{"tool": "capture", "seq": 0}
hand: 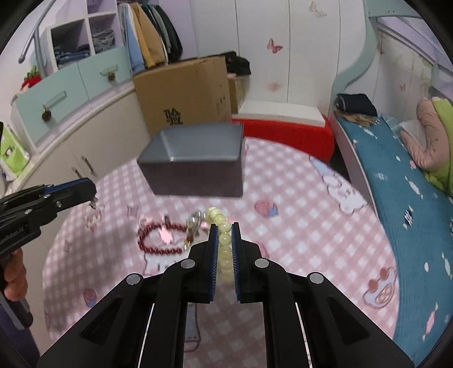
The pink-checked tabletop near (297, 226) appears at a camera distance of 20.3 centimetres.
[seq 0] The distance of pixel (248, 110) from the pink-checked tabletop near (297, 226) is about 121.6 centimetres.
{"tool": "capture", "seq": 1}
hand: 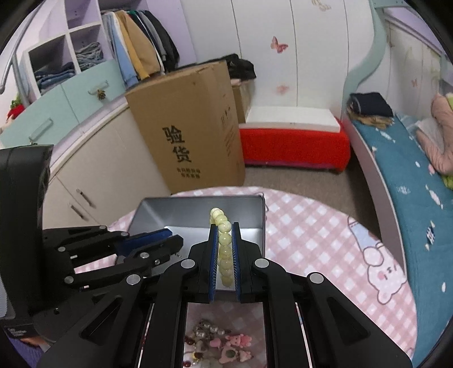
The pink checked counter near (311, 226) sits 20.2 centimetres from the camera.
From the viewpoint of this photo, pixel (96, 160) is 62.5 centimetres away.
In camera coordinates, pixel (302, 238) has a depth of 19.5 centimetres.
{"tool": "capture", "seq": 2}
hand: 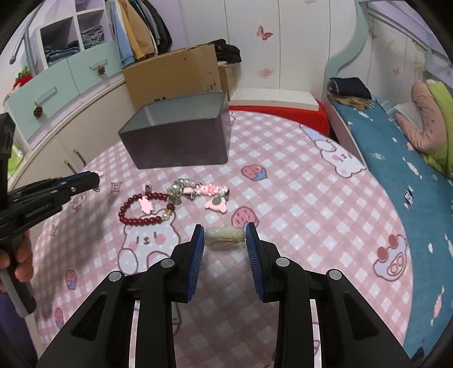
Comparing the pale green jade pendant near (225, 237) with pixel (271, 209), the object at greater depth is pixel (271, 209).
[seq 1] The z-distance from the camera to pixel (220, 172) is 92.0 centimetres.
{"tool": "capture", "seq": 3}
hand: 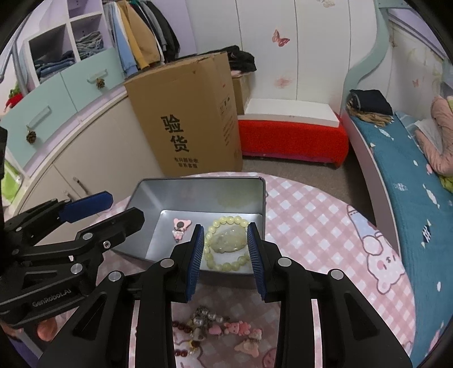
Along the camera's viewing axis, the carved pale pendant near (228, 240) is 19.4 centimetres out.
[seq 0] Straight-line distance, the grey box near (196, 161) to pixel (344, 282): 22.7 centimetres.
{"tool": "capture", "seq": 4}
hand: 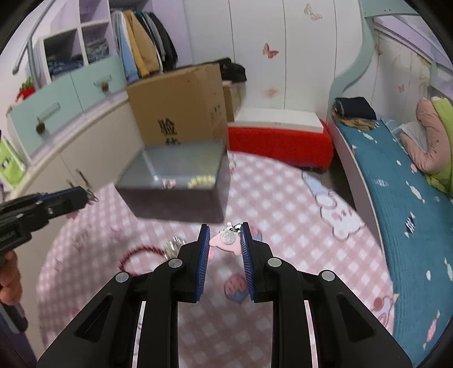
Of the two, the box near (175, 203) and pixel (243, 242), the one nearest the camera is pixel (243, 242).
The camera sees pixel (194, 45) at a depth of 105.9 centimetres.
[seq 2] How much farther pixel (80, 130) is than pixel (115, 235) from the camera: 39.3 centimetres.
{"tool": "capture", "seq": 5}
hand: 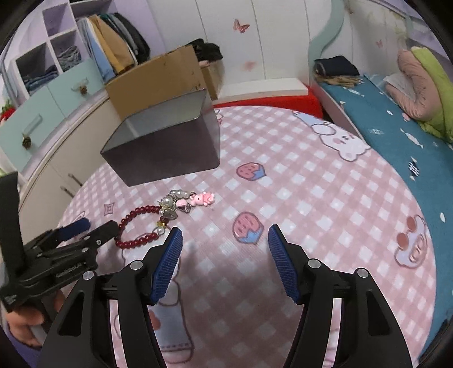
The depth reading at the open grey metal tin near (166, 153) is 18.7 centimetres.
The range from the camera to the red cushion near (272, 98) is 104.0 centimetres.
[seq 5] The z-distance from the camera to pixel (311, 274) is 6.6 centimetres.
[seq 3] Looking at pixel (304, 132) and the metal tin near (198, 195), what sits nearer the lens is the metal tin near (198, 195).
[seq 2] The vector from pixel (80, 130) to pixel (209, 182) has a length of 77.6 centimetres.
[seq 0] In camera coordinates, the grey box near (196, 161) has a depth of 20.5 centimetres.
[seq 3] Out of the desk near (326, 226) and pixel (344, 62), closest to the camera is the desk near (326, 226).
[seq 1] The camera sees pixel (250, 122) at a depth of 109.2 centimetres.
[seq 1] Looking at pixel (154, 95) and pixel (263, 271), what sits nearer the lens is pixel (263, 271).
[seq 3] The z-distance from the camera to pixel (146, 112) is 76.0 centimetres.
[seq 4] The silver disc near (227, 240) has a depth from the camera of 13.1 centimetres.
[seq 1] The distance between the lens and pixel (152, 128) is 80.4 centimetres.
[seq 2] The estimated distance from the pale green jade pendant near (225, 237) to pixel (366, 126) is 114.5 centimetres.
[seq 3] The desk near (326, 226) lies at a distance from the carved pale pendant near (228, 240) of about 12.2 centimetres.
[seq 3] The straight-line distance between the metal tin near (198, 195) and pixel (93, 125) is 71.6 centimetres.
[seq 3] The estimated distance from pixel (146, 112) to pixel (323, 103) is 126.5 centimetres.
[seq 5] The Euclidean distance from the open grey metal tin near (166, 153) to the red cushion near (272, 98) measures 109.7 centimetres.
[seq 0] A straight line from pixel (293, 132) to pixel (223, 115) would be 52.4 centimetres long.
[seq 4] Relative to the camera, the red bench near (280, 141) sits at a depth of 114.9 centimetres.
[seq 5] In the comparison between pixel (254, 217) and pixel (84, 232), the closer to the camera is pixel (254, 217).
